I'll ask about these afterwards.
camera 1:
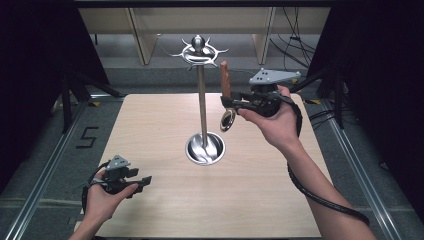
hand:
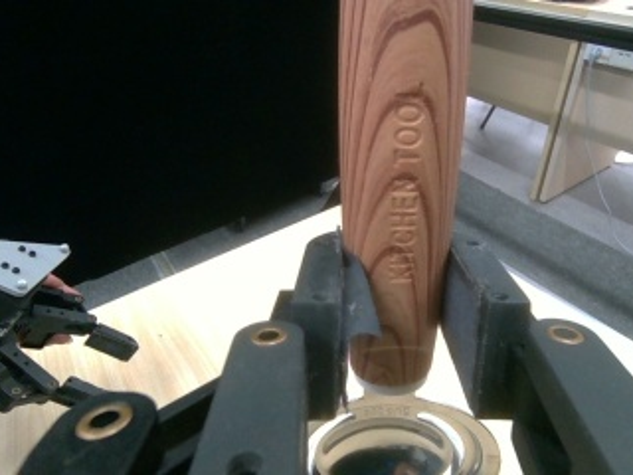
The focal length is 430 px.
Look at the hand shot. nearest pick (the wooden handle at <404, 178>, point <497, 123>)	The wooden handle at <404, 178>.
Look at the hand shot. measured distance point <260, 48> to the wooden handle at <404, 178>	126.7 cm.
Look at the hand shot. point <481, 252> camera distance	8.9 cm.
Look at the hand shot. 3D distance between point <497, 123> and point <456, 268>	261.9 cm.
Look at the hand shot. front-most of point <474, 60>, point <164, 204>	Point <164, 204>.
